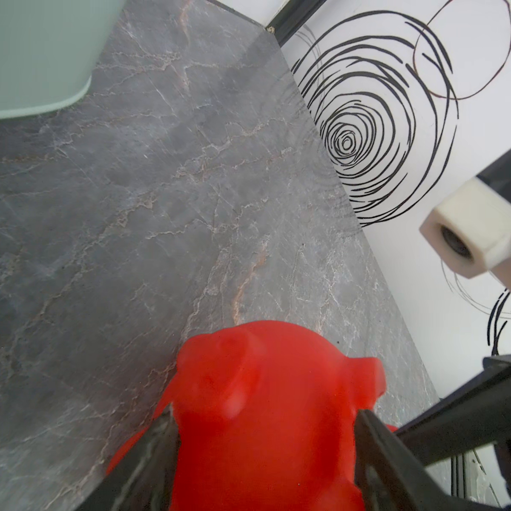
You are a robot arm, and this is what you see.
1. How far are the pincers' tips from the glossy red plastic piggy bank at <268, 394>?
It measures 0.4 in.
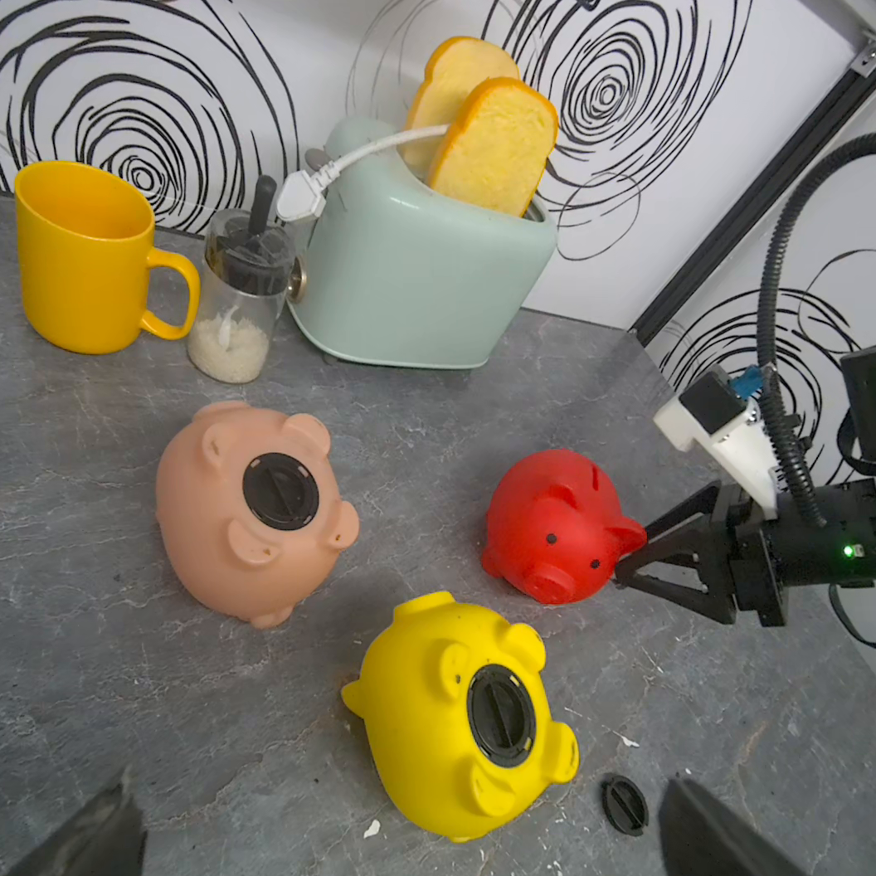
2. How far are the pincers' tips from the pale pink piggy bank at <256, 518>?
It measures 8.3 in.
